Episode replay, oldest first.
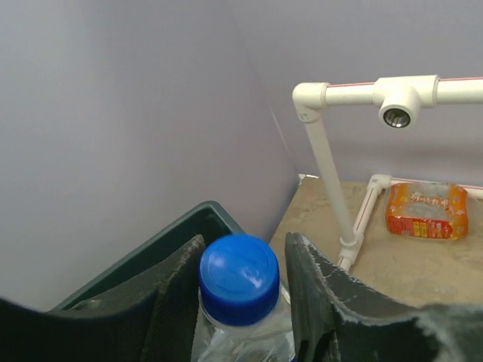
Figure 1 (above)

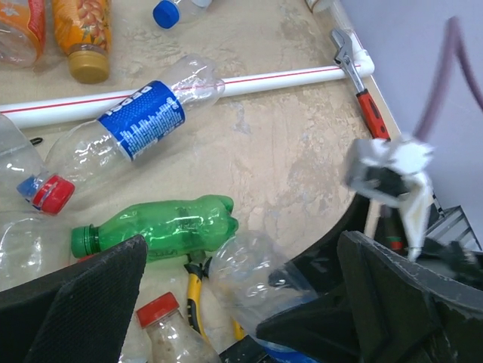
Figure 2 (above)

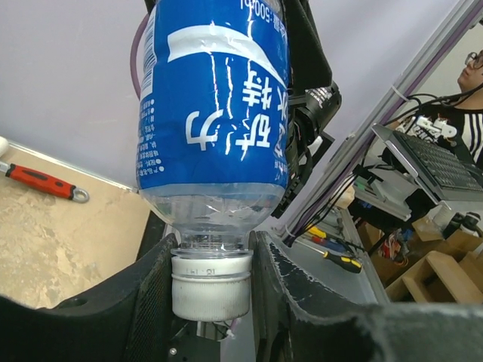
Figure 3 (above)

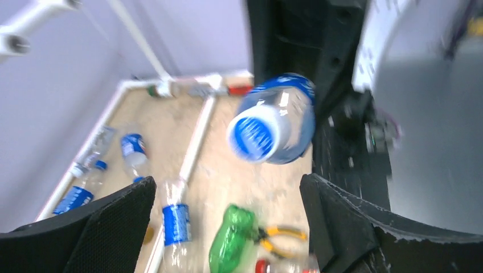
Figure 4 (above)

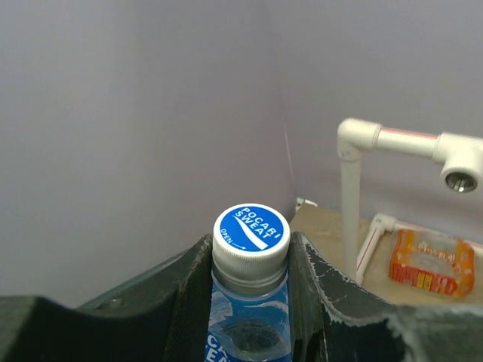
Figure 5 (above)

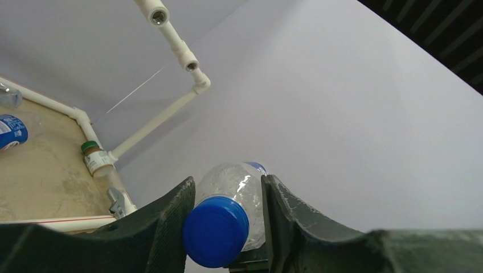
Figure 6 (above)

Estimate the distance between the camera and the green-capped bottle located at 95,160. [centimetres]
about 62.4 cm
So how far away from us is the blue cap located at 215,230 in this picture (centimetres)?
about 10.4 cm
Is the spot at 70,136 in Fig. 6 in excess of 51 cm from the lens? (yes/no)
yes
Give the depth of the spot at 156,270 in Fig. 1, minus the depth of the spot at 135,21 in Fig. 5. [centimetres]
-29.7 cm
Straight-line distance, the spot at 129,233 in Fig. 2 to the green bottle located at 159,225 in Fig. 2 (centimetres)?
about 2.9 cm
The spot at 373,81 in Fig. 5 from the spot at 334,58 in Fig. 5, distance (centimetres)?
about 7.7 cm
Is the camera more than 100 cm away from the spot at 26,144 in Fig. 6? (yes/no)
no
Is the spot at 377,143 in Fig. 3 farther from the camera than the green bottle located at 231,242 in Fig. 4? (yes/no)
yes
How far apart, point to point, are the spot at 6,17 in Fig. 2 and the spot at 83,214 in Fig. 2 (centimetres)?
about 19.5 cm
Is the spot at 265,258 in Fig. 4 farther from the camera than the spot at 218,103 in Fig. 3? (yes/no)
yes
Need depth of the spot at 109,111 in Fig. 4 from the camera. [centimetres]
about 84.3 cm
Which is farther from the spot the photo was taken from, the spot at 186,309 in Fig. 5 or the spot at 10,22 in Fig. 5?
the spot at 10,22 in Fig. 5
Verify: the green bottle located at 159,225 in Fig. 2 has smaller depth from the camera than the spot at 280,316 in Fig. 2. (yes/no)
no
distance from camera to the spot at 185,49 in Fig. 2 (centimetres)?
about 47.1 cm
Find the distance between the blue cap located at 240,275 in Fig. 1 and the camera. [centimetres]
about 11.4 cm
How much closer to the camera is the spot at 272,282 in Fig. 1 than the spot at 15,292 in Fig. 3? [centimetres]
30.9 cm
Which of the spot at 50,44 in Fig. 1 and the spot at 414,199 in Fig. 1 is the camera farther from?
the spot at 414,199 in Fig. 1
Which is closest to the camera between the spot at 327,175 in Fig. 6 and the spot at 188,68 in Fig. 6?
the spot at 188,68 in Fig. 6
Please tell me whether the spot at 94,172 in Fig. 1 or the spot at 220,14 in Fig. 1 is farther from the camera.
the spot at 220,14 in Fig. 1
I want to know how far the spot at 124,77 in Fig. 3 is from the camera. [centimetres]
about 60.7 cm
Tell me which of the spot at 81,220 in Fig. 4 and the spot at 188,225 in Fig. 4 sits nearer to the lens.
the spot at 81,220 in Fig. 4
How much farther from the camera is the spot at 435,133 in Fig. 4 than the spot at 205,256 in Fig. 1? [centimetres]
40.6 cm
